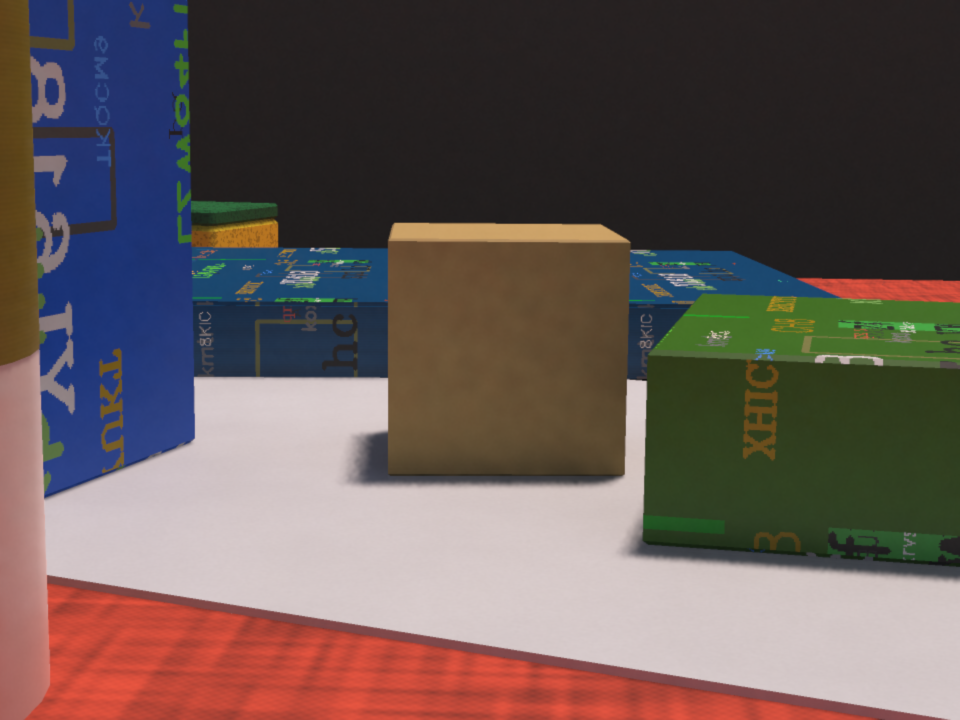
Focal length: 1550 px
[INFO] spatial distance the point at 634,421 to the cube at pixel 507,349 (meters): 0.067
[INFO] Euclidean distance the point at 516,390 to the point at 567,656 (meters): 0.099
[INFO] est. distance the point at 622,455 to the point at 382,262 (meters): 0.230
